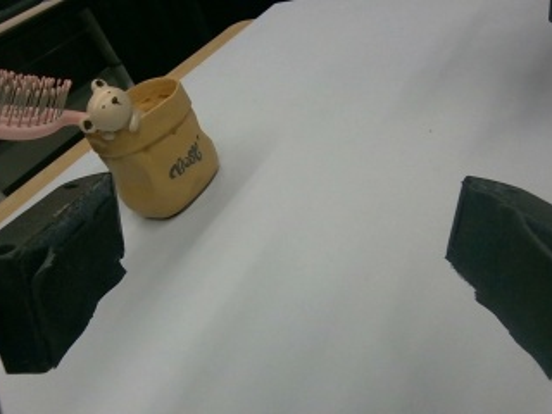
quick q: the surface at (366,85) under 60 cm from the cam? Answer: Yep
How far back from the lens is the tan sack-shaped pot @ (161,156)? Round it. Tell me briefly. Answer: 25 cm from the camera.
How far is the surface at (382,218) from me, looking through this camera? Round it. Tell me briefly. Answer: Approximately 22 cm.
